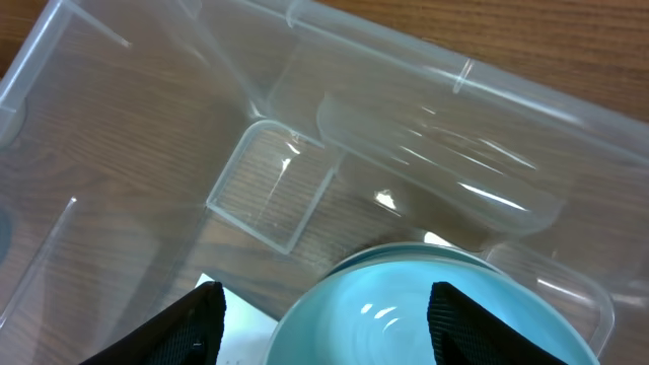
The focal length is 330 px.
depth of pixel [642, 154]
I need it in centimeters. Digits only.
18.5
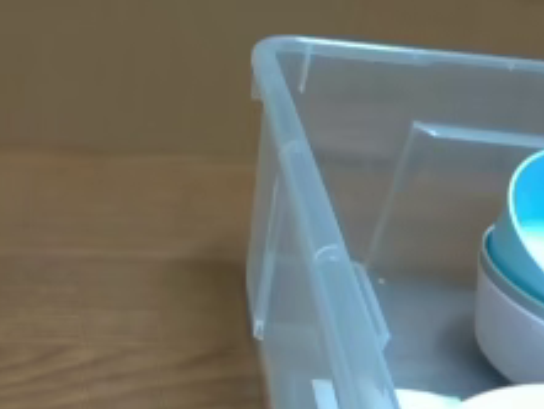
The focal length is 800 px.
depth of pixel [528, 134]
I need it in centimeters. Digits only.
48.2
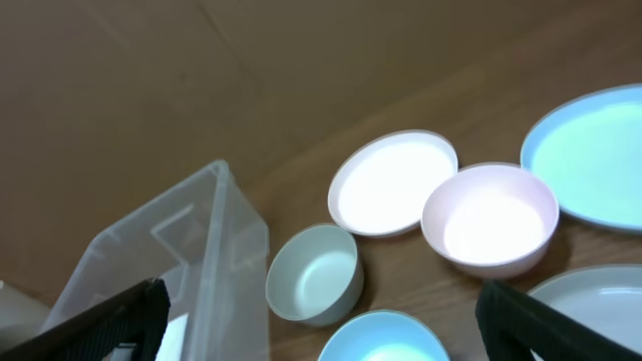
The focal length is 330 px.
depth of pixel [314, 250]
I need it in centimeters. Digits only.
42.4
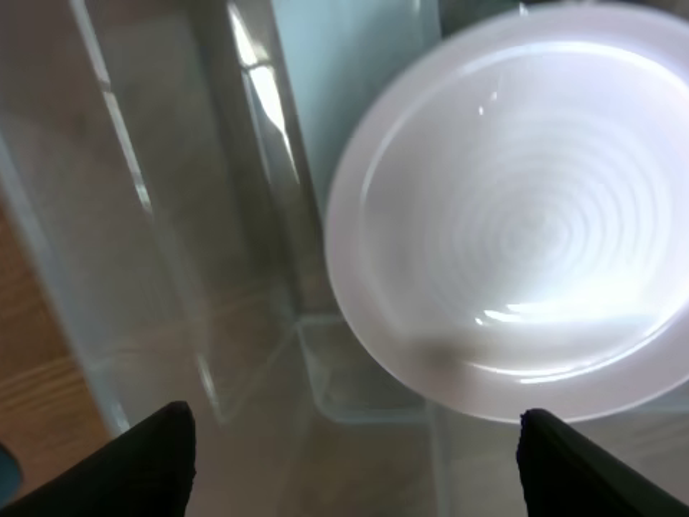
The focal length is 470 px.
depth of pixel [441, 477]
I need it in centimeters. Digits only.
30.5
